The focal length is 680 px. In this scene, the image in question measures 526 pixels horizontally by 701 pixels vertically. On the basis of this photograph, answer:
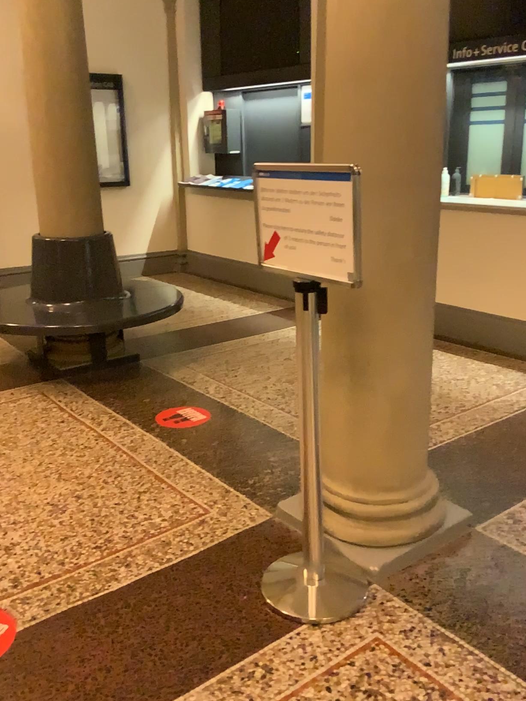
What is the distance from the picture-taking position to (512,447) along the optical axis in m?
3.23

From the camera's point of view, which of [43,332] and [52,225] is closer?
[43,332]

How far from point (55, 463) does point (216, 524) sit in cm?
94

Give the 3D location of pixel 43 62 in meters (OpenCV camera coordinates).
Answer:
(-1.30, -1.70, 3.97)

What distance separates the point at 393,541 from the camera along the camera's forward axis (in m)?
2.39

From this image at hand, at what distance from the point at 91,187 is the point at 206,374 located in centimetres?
141

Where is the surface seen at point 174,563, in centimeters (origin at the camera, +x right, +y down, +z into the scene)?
(-31, 74, 242)

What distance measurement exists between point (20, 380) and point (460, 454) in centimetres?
268

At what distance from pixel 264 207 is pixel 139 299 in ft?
8.08

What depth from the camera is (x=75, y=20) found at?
4.03 metres

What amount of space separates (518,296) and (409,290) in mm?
2671

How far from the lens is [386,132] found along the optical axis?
2027 millimetres

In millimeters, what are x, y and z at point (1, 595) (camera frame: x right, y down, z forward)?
(-849, 794, 2258)

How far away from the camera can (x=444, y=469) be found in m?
3.04

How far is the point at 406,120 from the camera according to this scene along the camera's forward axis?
2041 millimetres

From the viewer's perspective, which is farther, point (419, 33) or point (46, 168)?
point (46, 168)

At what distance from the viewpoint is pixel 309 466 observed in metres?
2.32

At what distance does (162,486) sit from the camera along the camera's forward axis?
295cm

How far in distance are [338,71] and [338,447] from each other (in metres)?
1.25

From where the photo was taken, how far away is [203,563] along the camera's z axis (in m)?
2.41

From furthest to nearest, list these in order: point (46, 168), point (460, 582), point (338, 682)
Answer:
point (46, 168) > point (460, 582) > point (338, 682)

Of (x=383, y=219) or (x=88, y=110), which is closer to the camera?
(x=383, y=219)

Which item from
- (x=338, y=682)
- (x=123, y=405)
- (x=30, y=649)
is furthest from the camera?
(x=123, y=405)
